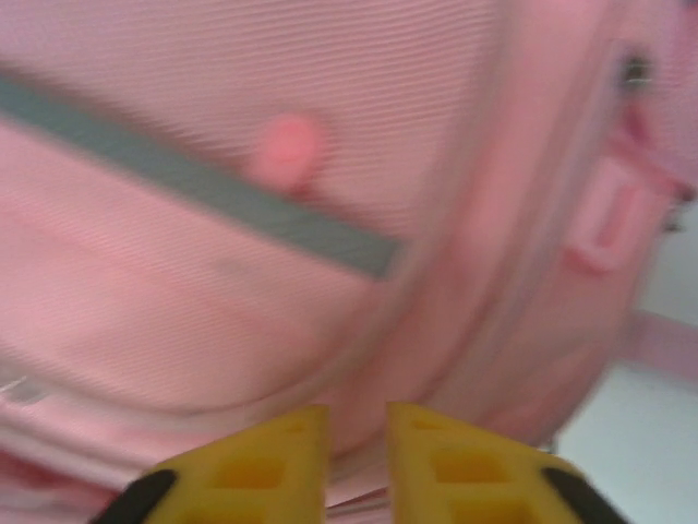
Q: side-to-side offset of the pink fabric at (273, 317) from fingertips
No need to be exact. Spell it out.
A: eighteen millimetres left
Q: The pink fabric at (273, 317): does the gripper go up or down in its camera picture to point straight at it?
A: up
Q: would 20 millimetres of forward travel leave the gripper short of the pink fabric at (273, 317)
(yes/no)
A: no
